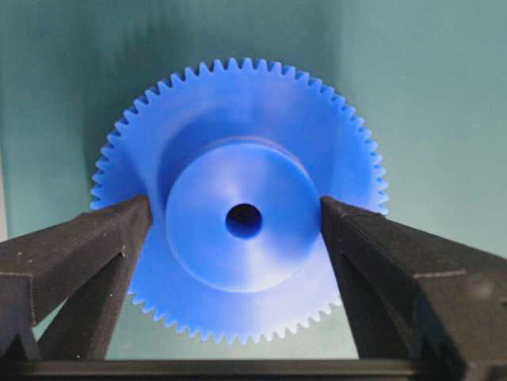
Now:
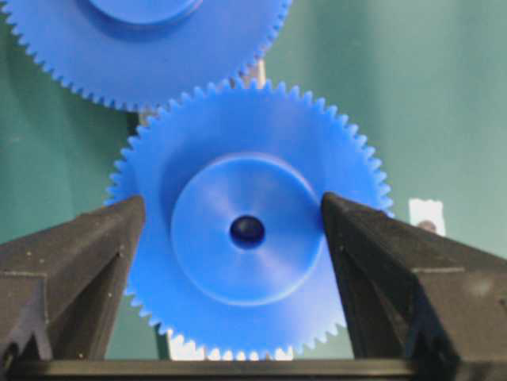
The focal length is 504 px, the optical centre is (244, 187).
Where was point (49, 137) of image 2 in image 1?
out of view
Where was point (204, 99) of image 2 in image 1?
moved
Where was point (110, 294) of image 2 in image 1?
on the gripper
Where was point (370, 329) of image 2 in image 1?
on the gripper
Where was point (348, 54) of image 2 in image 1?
out of view
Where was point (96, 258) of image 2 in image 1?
on the gripper
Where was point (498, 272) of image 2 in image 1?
on the gripper
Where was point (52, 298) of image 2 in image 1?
on the gripper
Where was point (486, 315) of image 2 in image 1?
on the gripper
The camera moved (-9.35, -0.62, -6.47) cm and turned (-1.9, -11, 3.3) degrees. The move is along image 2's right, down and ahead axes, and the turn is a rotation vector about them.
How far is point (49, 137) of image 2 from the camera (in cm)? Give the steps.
Same point in image 1: out of view, so can't triangulate
Depth by eye ≈ 23.4 cm
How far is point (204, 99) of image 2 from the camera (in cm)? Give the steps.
Same point in image 1: it moved, so can't triangulate
Depth by eye ≈ 15.4 cm
